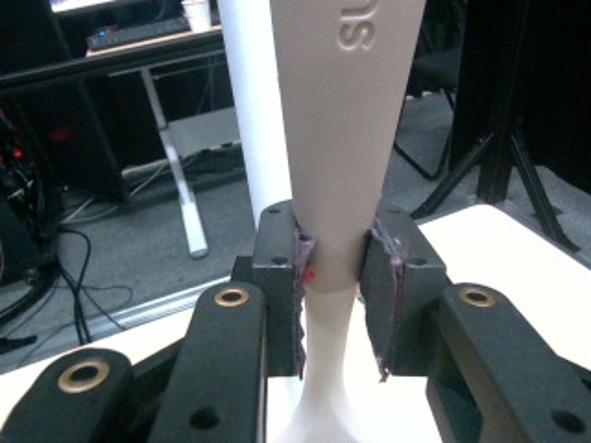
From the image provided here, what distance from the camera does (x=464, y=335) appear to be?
0.064 meters

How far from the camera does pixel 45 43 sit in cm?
134.9

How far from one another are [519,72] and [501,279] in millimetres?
1114

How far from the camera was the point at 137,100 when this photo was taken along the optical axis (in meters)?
1.910

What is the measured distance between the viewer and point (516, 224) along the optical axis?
0.578 meters

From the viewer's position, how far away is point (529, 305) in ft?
1.522

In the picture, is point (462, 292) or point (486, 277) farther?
point (486, 277)

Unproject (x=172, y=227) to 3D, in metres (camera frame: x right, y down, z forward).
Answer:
(-0.530, 0.028, 1.728)

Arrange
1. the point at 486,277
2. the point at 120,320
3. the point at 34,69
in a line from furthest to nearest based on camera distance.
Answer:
the point at 120,320, the point at 34,69, the point at 486,277

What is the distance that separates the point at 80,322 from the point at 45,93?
894mm

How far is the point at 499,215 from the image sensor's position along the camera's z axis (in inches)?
23.48

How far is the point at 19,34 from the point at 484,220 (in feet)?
5.330

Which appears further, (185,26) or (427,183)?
(427,183)

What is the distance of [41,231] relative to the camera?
1552 millimetres

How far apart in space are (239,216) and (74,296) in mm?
697

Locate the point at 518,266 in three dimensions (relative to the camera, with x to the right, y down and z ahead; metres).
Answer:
(0.285, 0.058, 0.512)

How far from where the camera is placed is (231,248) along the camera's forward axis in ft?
5.205

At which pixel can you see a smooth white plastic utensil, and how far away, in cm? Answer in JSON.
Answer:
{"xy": [346, 139], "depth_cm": 7.3}
